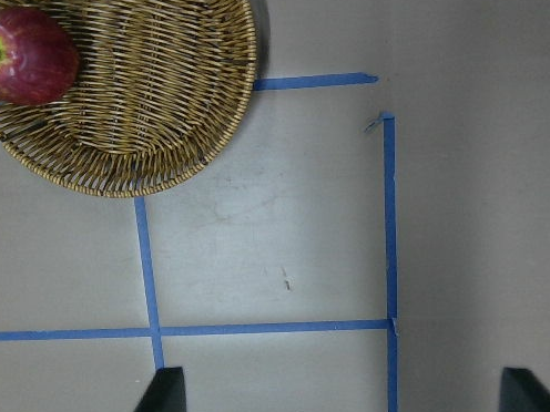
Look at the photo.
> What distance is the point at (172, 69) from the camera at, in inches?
18.3
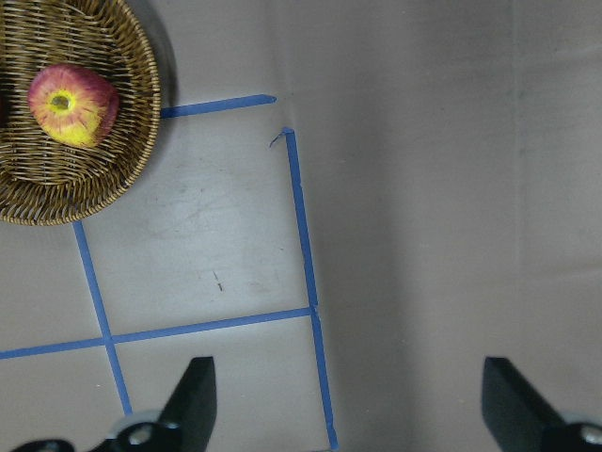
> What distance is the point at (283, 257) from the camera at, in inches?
19.2
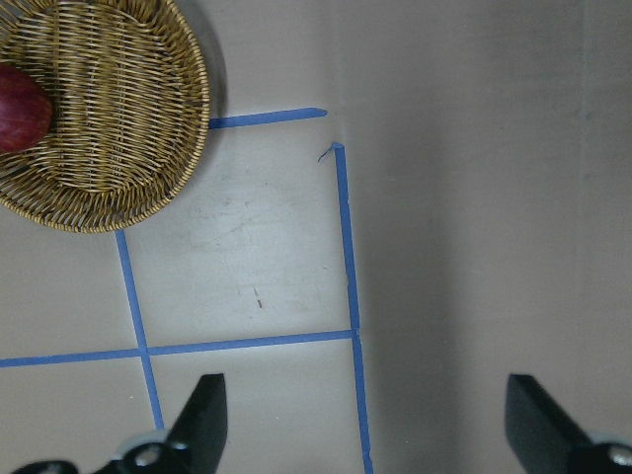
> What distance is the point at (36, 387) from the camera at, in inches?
20.9
